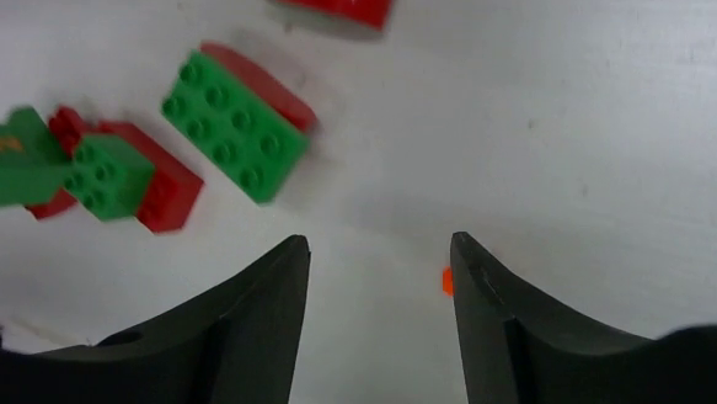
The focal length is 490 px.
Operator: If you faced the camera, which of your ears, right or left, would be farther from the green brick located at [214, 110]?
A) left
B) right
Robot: A
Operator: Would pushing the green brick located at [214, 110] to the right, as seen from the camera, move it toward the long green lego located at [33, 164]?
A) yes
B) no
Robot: B
